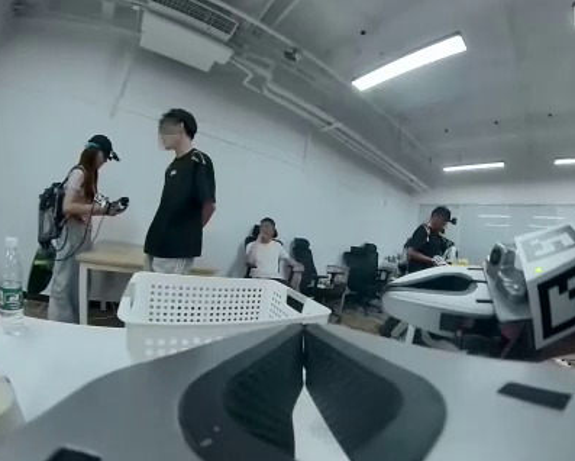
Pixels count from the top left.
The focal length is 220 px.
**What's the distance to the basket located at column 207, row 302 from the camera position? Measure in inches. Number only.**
20.3

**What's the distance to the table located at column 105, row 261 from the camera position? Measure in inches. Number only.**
48.2

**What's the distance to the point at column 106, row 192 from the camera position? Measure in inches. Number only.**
75.0

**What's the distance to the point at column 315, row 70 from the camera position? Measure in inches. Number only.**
106.0

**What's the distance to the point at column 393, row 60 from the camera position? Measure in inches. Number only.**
64.1

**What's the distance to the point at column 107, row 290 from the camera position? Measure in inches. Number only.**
76.0

